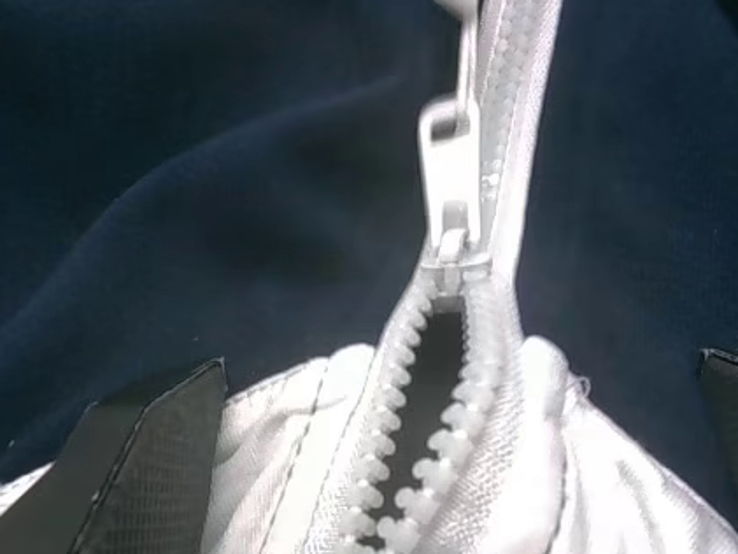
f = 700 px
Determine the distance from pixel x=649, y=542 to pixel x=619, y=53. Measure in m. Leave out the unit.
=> 0.080
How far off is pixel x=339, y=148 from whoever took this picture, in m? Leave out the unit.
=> 0.114
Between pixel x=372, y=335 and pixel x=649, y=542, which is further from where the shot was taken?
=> pixel x=372, y=335
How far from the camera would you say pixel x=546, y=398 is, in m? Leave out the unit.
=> 0.090
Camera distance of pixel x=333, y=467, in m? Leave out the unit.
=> 0.090
